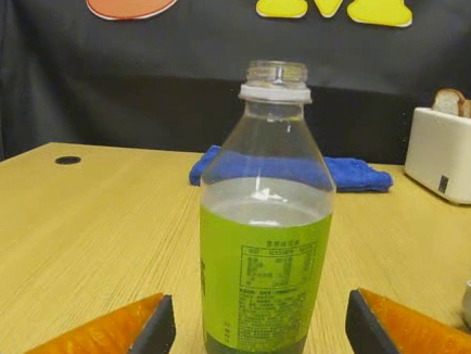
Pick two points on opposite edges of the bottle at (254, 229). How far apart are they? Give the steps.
Physical size ≈ 5.2 cm
Edges: (199, 228), (328, 231)
Size in the image = sqrt((328 - 199)^2 + (231 - 228)^2) = 129 px
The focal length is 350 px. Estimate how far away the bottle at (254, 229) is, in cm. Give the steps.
Distance from the camera = focal length * physical size / size in the image = 350 * 5.2 / 129 = 14.1 cm
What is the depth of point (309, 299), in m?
0.148
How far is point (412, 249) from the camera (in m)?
0.353
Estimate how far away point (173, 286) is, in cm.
27.2
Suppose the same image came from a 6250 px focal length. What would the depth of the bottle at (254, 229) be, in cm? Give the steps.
Distance from the camera = focal length * physical size / size in the image = 6250 * 5.2 / 129 = 251.9 cm
